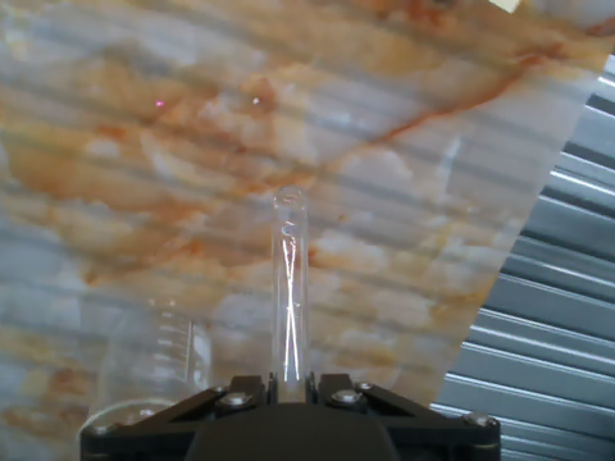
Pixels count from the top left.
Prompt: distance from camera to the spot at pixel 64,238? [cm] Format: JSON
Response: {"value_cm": 45.0}

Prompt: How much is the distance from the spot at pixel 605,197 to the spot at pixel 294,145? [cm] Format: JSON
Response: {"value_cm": 27.2}

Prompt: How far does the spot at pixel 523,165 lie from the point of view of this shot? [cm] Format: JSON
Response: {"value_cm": 47.1}

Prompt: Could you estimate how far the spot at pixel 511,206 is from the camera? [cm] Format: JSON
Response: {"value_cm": 48.8}

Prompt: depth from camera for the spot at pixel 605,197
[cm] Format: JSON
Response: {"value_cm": 49.7}

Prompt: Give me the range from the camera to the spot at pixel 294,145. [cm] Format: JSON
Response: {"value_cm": 43.8}

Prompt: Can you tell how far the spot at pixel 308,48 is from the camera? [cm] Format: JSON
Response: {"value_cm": 40.6}

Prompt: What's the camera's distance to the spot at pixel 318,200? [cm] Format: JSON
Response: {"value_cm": 46.2}

